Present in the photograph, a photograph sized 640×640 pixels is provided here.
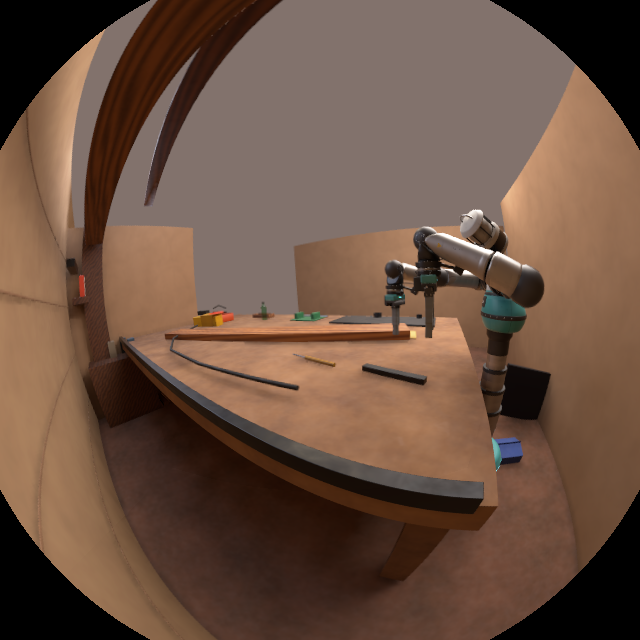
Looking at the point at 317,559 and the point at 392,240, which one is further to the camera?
the point at 392,240

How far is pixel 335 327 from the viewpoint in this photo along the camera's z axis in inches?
60.07

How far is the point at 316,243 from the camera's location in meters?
4.64

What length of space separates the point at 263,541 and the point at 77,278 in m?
2.94

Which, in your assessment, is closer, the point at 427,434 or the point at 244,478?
the point at 427,434

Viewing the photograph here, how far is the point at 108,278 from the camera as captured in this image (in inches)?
65.14

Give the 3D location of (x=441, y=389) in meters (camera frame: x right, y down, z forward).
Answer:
(0.420, 0.240, 0.648)

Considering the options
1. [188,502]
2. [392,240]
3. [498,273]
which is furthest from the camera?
[392,240]

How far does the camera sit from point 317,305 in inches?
193.36

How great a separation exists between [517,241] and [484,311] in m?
2.31

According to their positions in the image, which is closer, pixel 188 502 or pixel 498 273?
pixel 498 273

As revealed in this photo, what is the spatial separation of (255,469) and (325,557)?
2.704 ft

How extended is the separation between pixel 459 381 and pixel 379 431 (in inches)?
16.30

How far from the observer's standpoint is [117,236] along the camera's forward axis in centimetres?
167.6

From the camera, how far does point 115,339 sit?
176.6 centimetres

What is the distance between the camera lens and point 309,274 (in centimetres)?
487.8

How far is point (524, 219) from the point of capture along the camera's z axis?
1.46 m

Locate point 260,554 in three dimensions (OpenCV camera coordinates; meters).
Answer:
(-0.295, 1.163, 0.598)

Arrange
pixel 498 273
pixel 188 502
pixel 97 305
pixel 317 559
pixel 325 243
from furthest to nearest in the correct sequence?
1. pixel 325 243
2. pixel 97 305
3. pixel 188 502
4. pixel 317 559
5. pixel 498 273

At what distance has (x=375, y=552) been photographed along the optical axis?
0.59m

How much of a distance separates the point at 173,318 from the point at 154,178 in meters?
1.79

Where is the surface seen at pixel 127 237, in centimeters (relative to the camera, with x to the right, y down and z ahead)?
(-235.8, -101.1, 179.7)

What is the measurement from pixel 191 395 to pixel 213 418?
0.16 m
